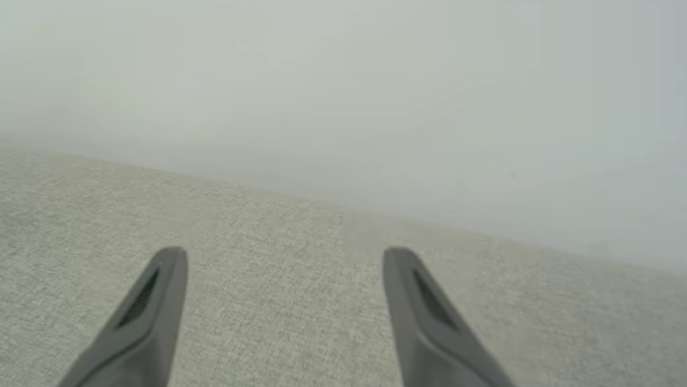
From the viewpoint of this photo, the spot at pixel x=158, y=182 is 36.3 centimeters away.
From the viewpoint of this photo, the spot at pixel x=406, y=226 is 32.8 centimeters away.
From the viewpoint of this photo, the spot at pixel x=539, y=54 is 41.5 centimeters away.
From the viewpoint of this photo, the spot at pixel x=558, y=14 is 40.0 centimeters away.
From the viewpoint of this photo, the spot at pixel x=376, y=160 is 48.9 centimeters away.
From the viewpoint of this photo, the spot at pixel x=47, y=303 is 22.0 centimeters away.
